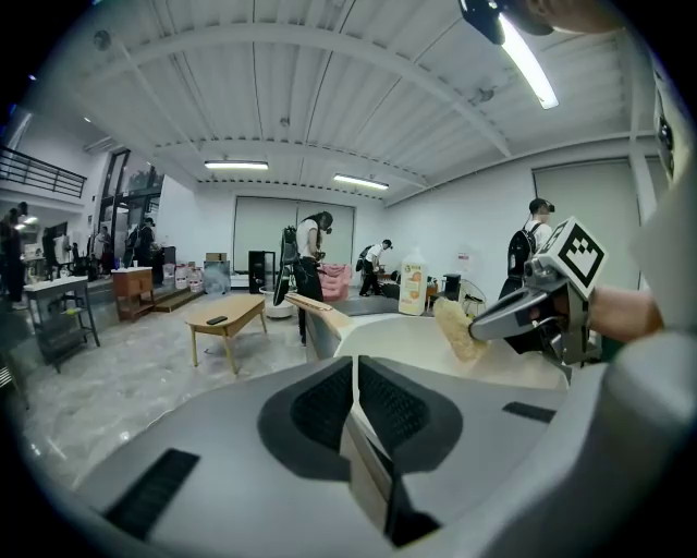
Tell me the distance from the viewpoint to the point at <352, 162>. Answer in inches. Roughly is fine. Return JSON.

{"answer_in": 105}

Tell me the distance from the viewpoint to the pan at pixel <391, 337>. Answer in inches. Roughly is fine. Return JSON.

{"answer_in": 12}

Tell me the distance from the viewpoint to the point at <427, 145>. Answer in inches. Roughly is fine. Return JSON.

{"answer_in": 85}

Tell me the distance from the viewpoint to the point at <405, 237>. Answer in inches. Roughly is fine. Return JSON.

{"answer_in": 165}

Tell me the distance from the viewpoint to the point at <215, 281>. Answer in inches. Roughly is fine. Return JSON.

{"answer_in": 133}

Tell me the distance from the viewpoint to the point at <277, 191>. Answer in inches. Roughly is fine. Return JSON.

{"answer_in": 158}

